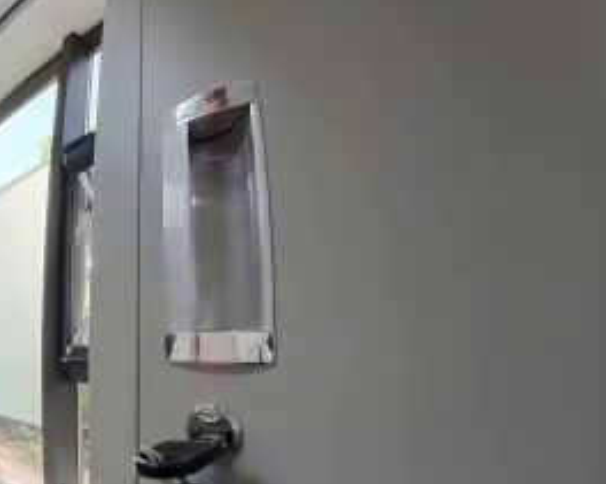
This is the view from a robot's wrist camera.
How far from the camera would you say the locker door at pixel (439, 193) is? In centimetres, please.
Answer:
about 11.3 centimeters
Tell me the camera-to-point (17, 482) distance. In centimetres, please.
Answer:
about 92.4 centimeters
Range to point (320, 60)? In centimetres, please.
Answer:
about 13.3 centimeters
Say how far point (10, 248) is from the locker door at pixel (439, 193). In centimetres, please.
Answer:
about 177.4 centimeters
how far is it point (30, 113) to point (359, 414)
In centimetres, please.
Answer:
about 202.4 centimeters
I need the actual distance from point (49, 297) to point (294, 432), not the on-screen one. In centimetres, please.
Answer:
about 123.4 centimeters
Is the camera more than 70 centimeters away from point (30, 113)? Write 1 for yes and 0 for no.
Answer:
1
